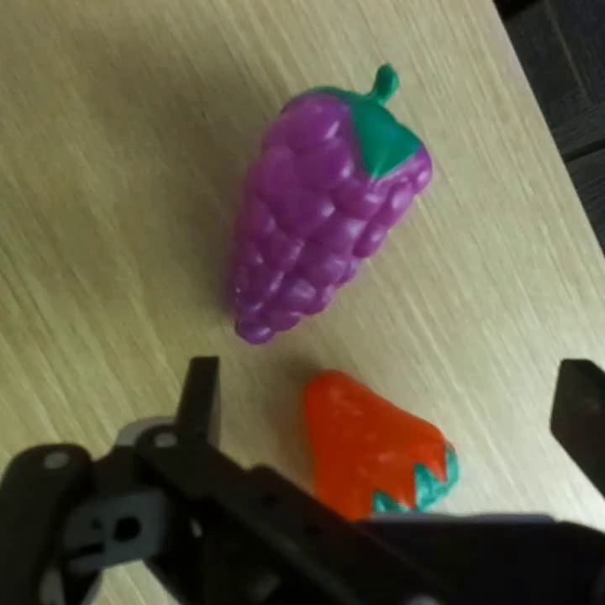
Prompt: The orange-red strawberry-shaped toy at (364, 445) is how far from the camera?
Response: Depth: 174 millimeters.

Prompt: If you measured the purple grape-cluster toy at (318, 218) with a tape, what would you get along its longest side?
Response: About 70 millimeters.

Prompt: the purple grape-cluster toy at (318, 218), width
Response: 42 millimeters wide.

